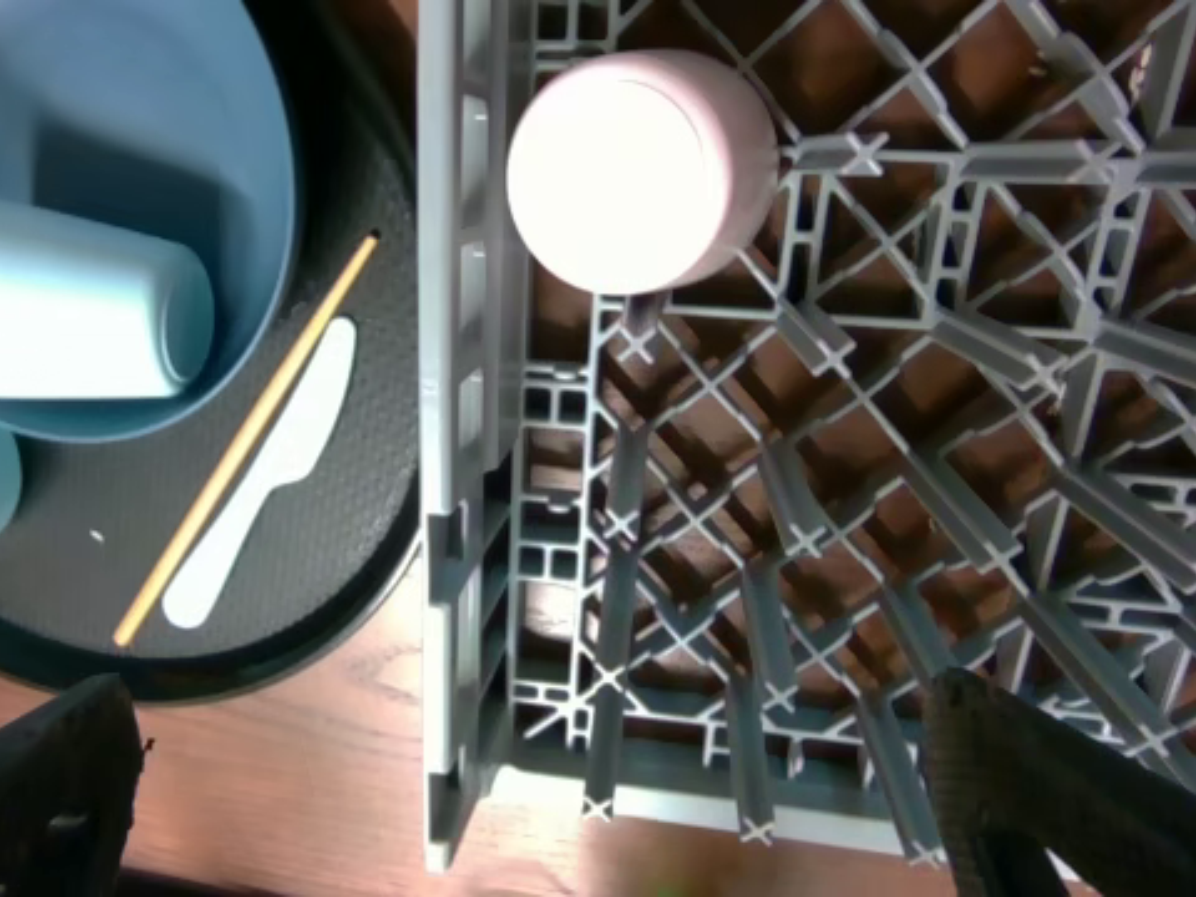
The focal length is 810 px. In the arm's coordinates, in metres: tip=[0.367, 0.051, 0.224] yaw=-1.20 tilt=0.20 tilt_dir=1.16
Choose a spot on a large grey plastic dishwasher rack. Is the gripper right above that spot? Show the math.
Large grey plastic dishwasher rack: at (1072, 569)
Going straight down, the gripper lands at: (620, 366)
Gap right in the picture ≈ 0.172 m
Gap up in the picture ≈ -0.069 m
Picture right, in the arm's axes = (cos(yaw), sin(yaw)) = (cos(-1.20), sin(-1.20)) = (0.362, -0.932)
Picture up, in the arm's axes = (-sin(yaw), cos(yaw)) = (0.932, 0.362)
Move = gap right × picture right + gap up × picture up = 0.172 × (0.362, -0.932) + (-0.069) × (0.932, 0.362) = (-0.002, -0.185) m
New position = tip + move = (0.367, 0.051) + (-0.002, -0.185) = (0.365, -0.134) m
Length of the move = √((-0.002)² + (-0.185)²) = 0.185 m
Lined up (within 0.02 m)? 0.185 ≥ 0.02, so no
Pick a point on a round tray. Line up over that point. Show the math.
Round tray: at (31, 609)
Going straight down, the gripper lands at: (620, 366)
Gap right in the picture ≈ -0.288 m
Gap up in the picture ≈ -0.133 m
Picture right, in the arm's axes = (cos(yaw), sin(yaw)) = (cos(-1.20), sin(-1.20)) = (0.362, -0.932)
Picture up, in the arm's axes = (-sin(yaw), cos(yaw)) = (0.932, 0.362)
Move = gap right × picture right + gap up × picture up = -0.288 × (0.362, -0.932) + (-0.133) × (0.932, 0.362) = (-0.228, 0.220) m
New position = tip + move = (0.367, 0.051) + (-0.228, 0.220) = (0.139, 0.271) m
Length of the move = √((-0.228)² + 0.220²) = 0.317 m
Already lined up (within 0.02 m)? 0.317 ≥ 0.02, so no
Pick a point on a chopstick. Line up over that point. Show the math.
Chopstick: at (285, 374)
Going straight down, the gripper lands at: (620, 366)
Gap right in the picture ≈ -0.138 m
Gap up in the picture ≈ -0.007 m
Picture right, in the arm's axes = (cos(yaw), sin(yaw)) = (cos(-1.20), sin(-1.20)) = (0.362, -0.932)
Picture up, in the arm's axes = (-sin(yaw), cos(yaw)) = (0.932, 0.362)
Move = gap right × picture right + gap up × picture up = -0.138 × (0.362, -0.932) + (-0.007) × (0.932, 0.362) = (-0.056, 0.126) m
New position = tip + move = (0.367, 0.051) + (-0.056, 0.126) = (0.311, 0.177) m
Length of the move = √((-0.056)² + 0.126²) = 0.138 m
Already lined up (within 0.02 m)? 0.138 ≥ 0.02, so no
